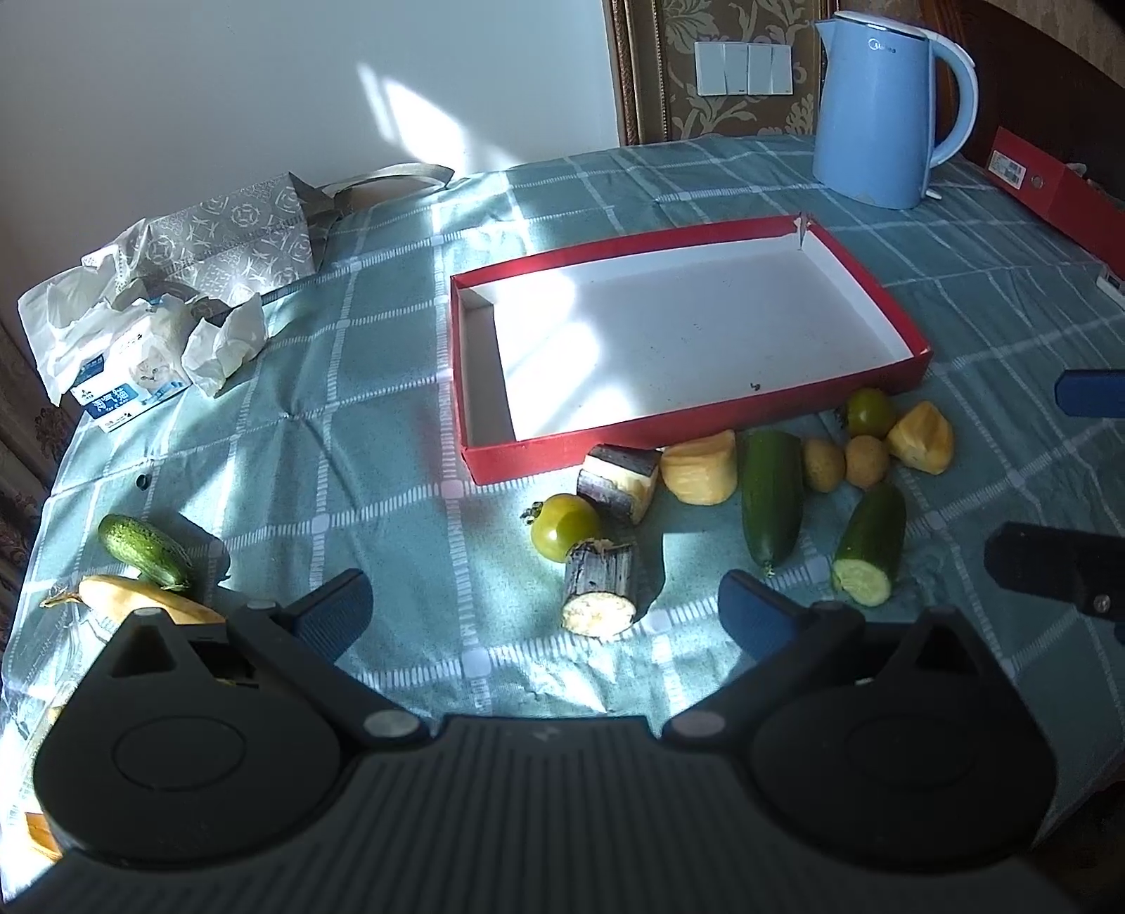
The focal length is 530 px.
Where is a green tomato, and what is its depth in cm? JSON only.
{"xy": [567, 522], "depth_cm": 25.0}
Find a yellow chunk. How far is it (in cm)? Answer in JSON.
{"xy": [702, 459], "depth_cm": 26.3}
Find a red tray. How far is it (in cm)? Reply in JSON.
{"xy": [633, 441], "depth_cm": 28.7}
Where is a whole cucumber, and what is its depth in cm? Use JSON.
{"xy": [772, 498], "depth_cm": 24.3}
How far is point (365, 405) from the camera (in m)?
0.363
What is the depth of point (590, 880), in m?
0.037
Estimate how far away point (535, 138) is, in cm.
72.8
